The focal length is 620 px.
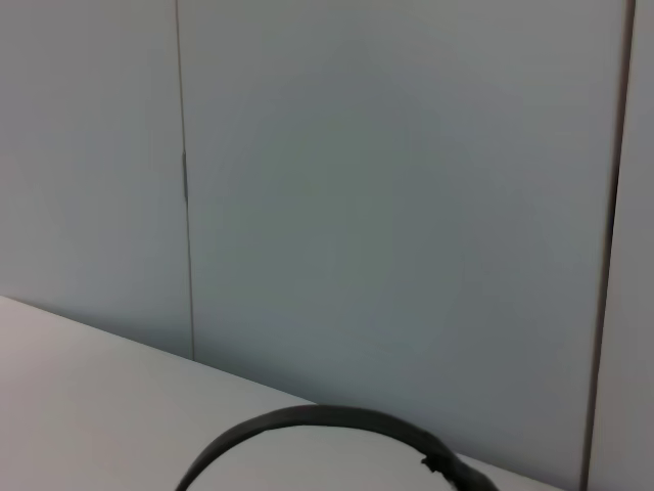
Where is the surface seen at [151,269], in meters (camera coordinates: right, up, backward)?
(-0.193, -0.024, -0.659)

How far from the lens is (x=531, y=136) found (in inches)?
16.27

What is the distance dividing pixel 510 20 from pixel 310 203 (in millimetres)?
214

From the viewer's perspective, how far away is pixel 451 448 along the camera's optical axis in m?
0.501

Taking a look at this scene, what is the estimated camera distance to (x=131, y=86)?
0.618m

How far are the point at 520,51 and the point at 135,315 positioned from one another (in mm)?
486

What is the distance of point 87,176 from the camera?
2.225 feet

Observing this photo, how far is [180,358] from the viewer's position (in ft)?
2.043

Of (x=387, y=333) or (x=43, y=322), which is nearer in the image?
(x=387, y=333)

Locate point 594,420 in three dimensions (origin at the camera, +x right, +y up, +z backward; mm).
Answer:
(179, -120, -429)

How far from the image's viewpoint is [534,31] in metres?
0.399

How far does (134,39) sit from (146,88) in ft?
0.154

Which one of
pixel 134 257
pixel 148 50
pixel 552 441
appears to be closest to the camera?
pixel 552 441

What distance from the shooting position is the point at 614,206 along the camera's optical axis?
15.52 inches

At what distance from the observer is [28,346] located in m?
0.644

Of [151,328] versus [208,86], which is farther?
[151,328]

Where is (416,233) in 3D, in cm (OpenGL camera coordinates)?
(6.4, 1.0, -47.8)

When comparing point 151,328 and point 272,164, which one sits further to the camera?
point 151,328

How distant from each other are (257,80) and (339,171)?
0.112 metres

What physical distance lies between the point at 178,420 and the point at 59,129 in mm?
371

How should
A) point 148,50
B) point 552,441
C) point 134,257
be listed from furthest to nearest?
point 134,257
point 148,50
point 552,441

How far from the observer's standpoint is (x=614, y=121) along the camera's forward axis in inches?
15.12

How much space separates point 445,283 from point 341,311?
0.339 feet
